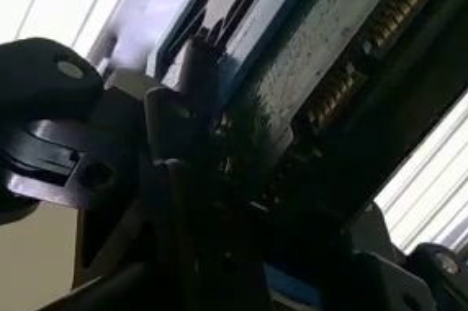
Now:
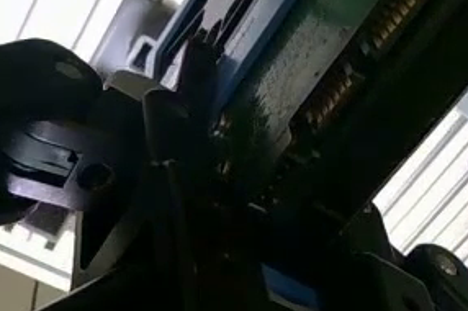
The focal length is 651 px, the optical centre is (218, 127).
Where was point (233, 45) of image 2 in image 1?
moved
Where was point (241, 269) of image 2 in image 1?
on the gripper
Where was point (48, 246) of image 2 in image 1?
hidden
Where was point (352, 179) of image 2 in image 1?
on the gripper
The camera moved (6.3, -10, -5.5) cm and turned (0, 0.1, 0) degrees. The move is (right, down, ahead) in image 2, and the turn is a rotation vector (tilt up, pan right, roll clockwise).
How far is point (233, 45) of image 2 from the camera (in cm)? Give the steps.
Match in image 1: it moved, so can't triangulate
Estimated depth ≈ 14.2 cm
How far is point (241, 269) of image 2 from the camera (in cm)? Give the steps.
Match in image 1: it moves with the camera, so can't triangulate
Estimated depth ≈ 8.6 cm
